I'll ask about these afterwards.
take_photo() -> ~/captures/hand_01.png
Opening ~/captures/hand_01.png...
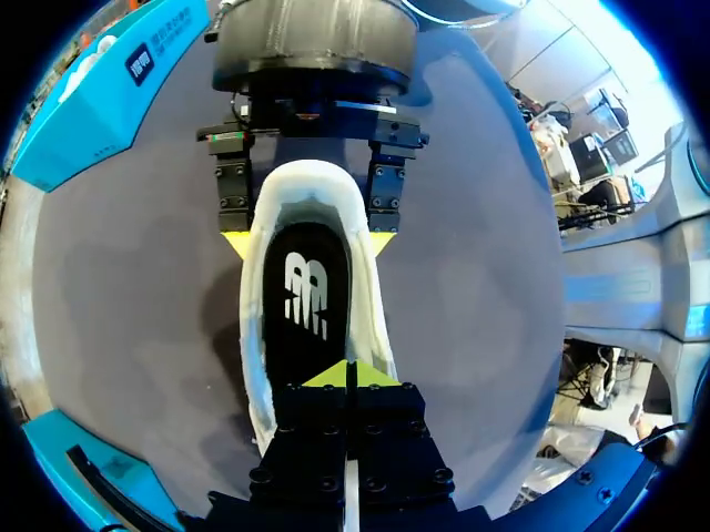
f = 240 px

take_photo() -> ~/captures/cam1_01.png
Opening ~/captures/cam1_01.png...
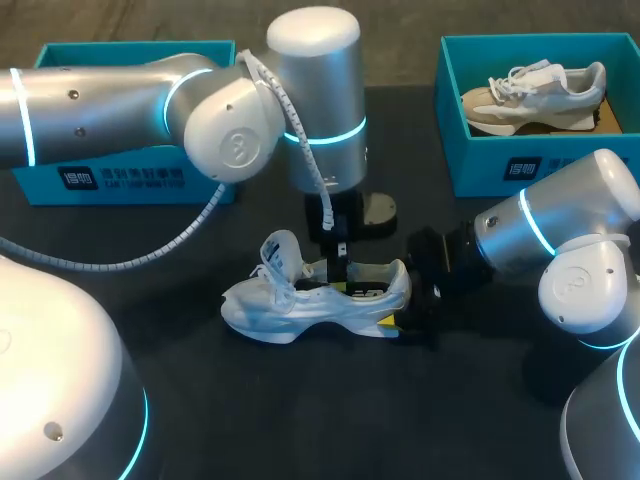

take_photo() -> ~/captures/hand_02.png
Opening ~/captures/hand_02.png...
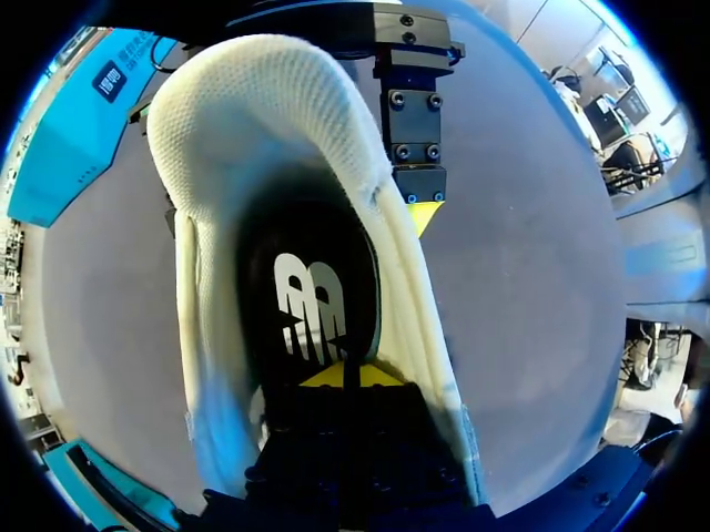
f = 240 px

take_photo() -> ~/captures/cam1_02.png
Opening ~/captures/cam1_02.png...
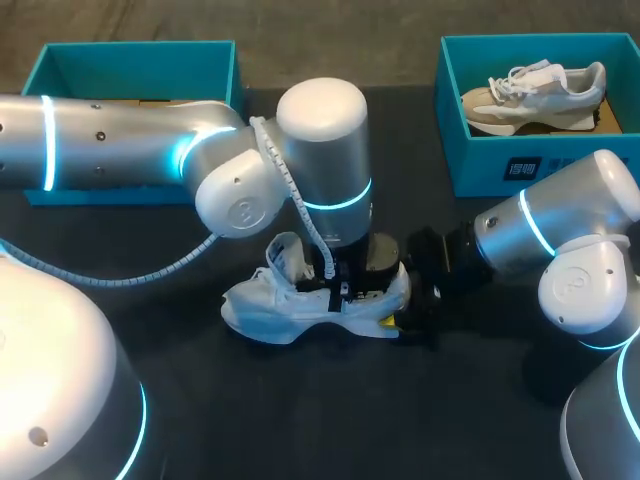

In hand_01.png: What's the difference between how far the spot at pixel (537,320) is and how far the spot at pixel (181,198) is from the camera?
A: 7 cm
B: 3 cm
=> A
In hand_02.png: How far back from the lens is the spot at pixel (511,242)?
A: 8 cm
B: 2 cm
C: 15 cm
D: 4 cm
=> C
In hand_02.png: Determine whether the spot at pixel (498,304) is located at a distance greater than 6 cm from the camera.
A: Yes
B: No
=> A
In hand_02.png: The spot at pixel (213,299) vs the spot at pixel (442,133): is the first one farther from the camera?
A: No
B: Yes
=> A
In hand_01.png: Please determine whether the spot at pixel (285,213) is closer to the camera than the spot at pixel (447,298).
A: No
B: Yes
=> B
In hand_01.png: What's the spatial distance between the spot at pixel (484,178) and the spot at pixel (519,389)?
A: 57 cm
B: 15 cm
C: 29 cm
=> C
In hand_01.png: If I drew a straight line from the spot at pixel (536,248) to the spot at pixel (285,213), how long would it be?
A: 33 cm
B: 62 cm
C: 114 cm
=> A
